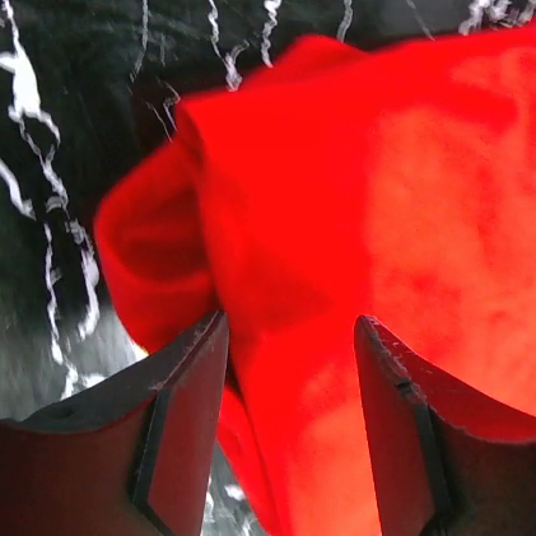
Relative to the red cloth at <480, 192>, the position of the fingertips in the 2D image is lower.
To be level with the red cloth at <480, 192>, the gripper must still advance 5 centimetres.
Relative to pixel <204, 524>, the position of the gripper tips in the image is higher.
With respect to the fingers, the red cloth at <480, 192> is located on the right.
